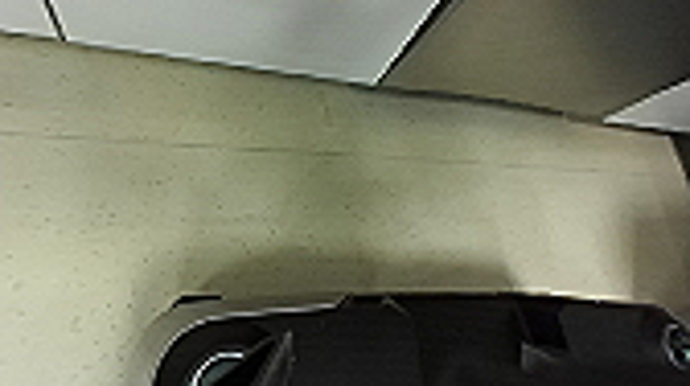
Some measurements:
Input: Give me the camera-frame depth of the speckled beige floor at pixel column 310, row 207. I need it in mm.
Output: Approximately 667 mm.
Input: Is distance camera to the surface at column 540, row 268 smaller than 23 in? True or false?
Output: false
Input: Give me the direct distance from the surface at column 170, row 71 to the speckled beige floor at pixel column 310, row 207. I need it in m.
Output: I'd say 0.339 m.
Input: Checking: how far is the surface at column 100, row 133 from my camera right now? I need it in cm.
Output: The surface at column 100, row 133 sits about 58.1 cm away.
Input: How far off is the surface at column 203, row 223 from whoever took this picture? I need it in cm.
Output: Around 59.4 cm.
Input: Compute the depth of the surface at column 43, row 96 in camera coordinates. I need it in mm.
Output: I'd estimate 567 mm.
